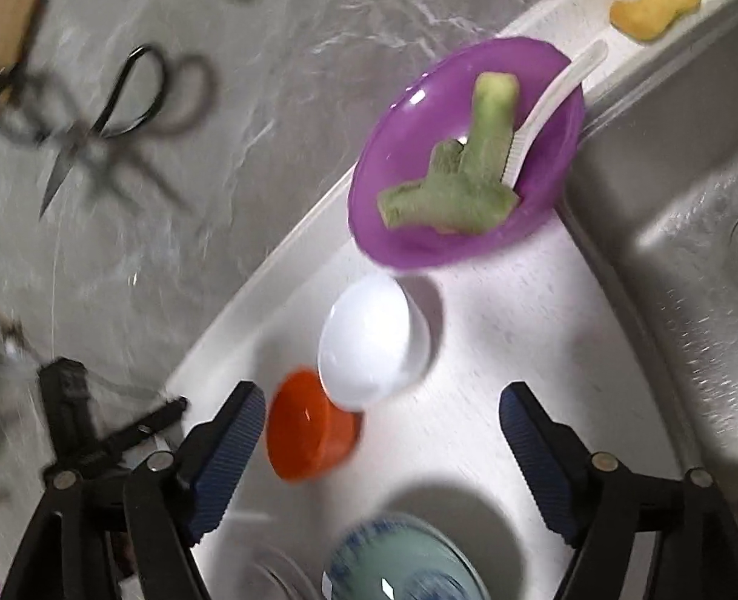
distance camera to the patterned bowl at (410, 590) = 22.1 centimetres
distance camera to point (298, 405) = 38.1 centimetres
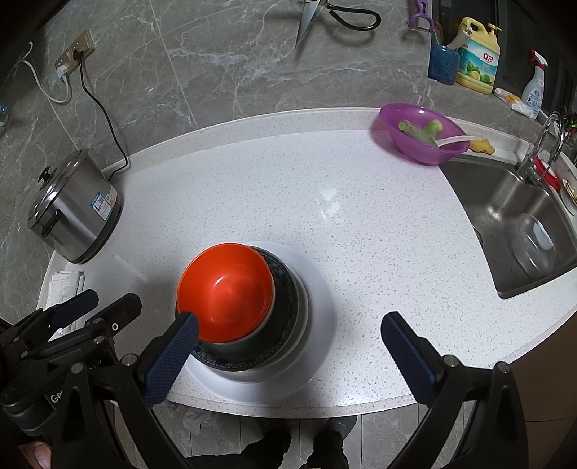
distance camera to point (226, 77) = 37.4 centimetres
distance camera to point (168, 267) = 34.9 centimetres
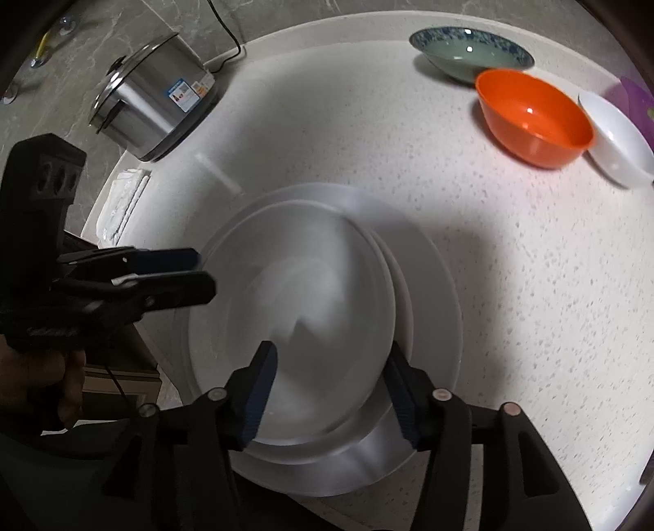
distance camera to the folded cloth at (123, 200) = 37.0 centimetres
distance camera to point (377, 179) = 18.9 centimetres
